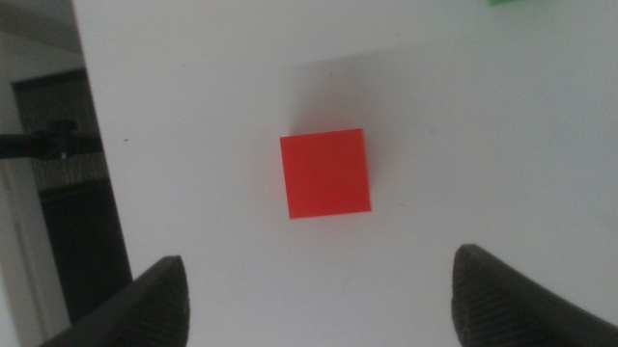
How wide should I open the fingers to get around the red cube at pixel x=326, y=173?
4.9 centimetres
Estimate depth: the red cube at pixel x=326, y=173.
25.3 centimetres
